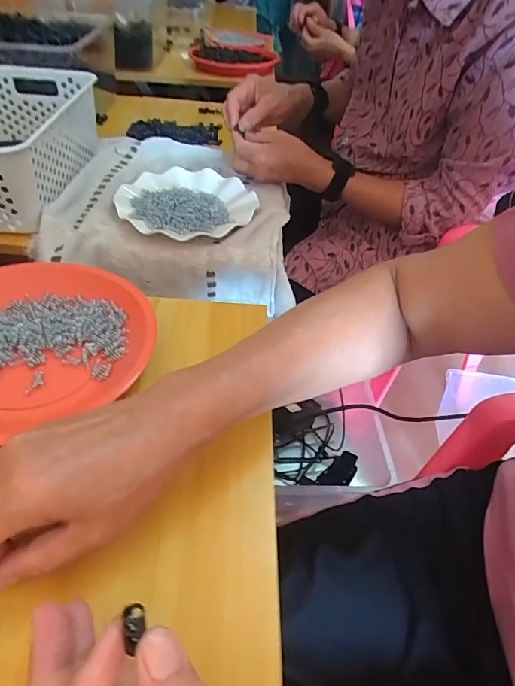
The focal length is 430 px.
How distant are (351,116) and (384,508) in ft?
1.940

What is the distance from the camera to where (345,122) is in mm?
706

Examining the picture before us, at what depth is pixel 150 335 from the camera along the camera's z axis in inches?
14.28

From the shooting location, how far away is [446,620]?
352 mm

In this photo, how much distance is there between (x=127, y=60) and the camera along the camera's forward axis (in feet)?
3.779

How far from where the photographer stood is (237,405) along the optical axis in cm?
25.9

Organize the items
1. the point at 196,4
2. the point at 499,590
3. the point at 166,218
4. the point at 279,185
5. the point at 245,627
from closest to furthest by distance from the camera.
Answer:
1. the point at 245,627
2. the point at 499,590
3. the point at 166,218
4. the point at 279,185
5. the point at 196,4

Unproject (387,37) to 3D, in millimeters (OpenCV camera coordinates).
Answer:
(190, -449, 636)

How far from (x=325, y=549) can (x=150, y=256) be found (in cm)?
38.0

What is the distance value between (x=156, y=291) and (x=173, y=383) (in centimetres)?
32.7

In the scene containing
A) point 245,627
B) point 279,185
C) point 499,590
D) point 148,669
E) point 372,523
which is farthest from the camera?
point 279,185

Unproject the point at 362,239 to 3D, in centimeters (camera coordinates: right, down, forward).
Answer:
(17.1, -16.9, 70.7)

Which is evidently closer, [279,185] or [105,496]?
[105,496]

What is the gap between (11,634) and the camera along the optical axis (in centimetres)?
22.8

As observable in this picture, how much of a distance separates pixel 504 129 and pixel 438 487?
16.50 inches

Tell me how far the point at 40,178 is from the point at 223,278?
252 mm

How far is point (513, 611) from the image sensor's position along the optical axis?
1.071 ft

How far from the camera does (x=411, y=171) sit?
640 mm

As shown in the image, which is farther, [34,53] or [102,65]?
[102,65]

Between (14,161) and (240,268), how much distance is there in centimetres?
27.9

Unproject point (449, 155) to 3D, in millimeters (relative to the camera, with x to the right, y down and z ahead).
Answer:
(254, -249, 575)

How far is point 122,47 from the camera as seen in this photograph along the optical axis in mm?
1125

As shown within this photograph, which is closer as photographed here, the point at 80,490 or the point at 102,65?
the point at 80,490
